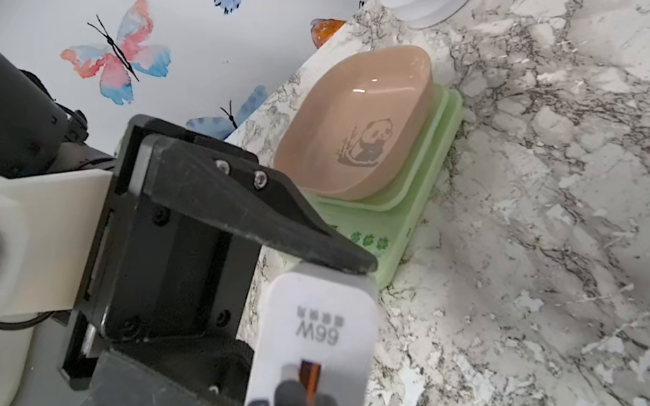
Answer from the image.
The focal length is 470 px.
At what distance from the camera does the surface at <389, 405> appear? around 327 millimeters
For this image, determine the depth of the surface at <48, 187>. around 142 millimeters
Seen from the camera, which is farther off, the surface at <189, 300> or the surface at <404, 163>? the surface at <404, 163>
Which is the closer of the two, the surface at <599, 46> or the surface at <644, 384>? the surface at <644, 384>
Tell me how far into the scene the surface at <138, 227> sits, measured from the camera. around 156 millimeters
